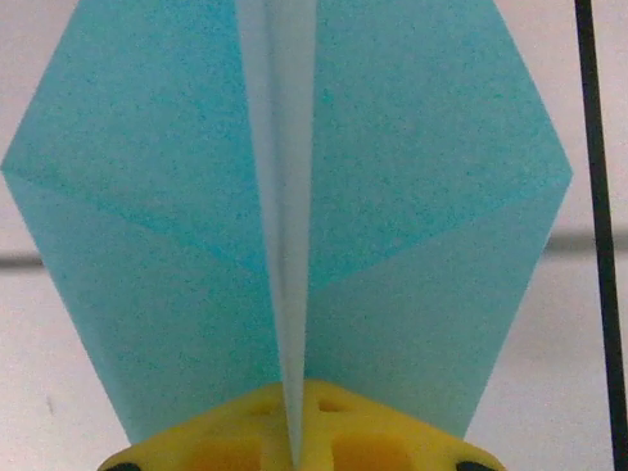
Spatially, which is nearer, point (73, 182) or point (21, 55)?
point (73, 182)

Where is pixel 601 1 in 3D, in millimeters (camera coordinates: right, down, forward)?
(74, -61, 134)

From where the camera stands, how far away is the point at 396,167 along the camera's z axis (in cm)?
8.2

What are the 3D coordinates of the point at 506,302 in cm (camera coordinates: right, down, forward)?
(3.4, 1.2, 9.1)

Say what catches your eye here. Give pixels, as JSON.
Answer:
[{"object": "paper plane", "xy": [296, 166]}]

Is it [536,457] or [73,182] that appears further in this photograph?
[536,457]

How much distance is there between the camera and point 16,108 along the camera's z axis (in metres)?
0.156

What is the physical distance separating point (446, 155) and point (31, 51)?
142mm

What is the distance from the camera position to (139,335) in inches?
3.45

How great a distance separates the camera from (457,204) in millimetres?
83

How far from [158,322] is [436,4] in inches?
2.85

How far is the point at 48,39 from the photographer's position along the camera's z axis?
0.511 feet

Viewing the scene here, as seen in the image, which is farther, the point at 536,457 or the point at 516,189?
the point at 536,457

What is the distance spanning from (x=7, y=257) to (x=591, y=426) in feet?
0.562

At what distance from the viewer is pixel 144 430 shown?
3.93 inches

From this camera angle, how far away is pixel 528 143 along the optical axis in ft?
0.284

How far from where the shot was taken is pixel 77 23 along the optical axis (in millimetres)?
87

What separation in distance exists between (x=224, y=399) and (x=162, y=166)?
0.141ft
